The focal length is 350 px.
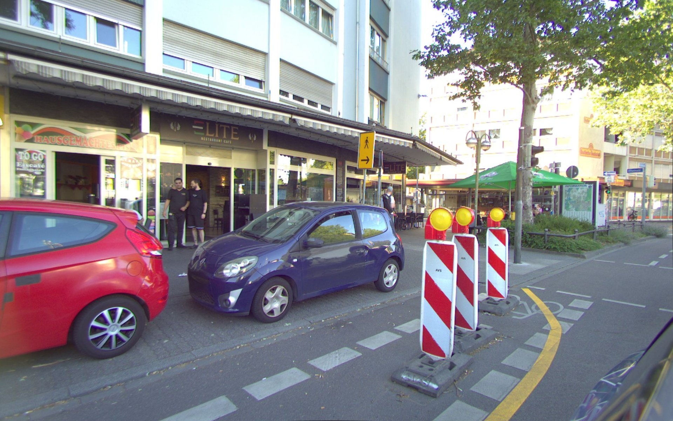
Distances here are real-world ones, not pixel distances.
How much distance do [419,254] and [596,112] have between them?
3034 cm

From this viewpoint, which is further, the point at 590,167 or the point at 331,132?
the point at 590,167

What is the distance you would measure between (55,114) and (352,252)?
711 centimetres

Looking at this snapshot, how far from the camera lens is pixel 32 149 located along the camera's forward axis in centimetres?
727

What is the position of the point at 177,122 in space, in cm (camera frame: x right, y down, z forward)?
(-406, -212, 911)

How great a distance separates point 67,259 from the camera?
10.1 ft

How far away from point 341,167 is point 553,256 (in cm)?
788

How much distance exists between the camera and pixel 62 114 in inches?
297

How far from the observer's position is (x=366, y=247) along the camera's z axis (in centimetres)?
550

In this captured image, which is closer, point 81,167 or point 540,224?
point 540,224

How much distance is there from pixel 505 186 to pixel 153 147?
16.7m

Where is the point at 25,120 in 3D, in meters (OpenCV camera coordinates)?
(-6.31, -1.70, 7.17)

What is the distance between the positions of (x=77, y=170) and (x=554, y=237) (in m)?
16.2

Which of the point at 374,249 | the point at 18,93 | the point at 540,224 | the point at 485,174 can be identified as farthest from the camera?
the point at 485,174

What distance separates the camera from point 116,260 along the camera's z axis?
334 cm

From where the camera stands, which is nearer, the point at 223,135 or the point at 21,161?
the point at 21,161

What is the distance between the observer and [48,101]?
24.2ft

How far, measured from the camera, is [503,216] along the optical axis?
15.0 metres

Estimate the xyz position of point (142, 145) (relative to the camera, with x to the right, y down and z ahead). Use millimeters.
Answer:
(-4680, -1448, 8590)

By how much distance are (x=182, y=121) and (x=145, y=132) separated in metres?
0.94

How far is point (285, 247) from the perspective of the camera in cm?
452

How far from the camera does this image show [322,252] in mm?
4907

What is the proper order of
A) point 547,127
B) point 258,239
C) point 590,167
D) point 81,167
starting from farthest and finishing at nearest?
point 547,127
point 590,167
point 81,167
point 258,239
